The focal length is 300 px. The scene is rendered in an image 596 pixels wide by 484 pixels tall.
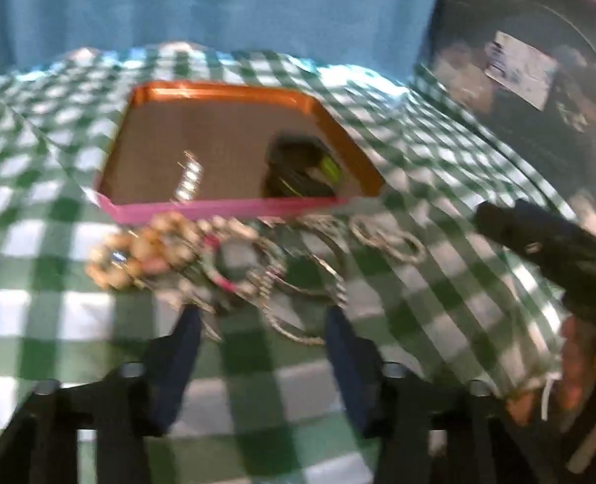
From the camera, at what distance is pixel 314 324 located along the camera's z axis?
0.17 m

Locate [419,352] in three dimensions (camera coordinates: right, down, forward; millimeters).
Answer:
(80, 71, 177)

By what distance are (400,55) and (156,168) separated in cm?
58.7

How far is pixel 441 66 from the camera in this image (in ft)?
1.96

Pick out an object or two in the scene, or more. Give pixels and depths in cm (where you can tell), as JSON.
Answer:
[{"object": "orange tray", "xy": [211, 96], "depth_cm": 36.2}, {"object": "beaded bracelet", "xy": [142, 253]}, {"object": "dark rounded appliance", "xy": [531, 61]}]

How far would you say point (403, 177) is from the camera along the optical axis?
1.024 feet

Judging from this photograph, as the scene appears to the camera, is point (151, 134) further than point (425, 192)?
No

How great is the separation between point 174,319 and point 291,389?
7.4cm

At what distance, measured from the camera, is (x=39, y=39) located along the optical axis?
12.02 inches

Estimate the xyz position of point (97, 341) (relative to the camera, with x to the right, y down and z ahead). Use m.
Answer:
(-0.105, 0.055, 0.130)

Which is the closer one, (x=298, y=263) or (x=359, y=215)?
(x=298, y=263)

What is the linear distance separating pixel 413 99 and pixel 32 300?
73.3 cm

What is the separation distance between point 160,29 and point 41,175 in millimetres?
430

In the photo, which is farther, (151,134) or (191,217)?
(151,134)

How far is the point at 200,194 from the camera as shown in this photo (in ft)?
0.75

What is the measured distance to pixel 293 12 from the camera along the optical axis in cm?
44.3

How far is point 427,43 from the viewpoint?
1.946ft

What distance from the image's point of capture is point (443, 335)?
19.2 centimetres
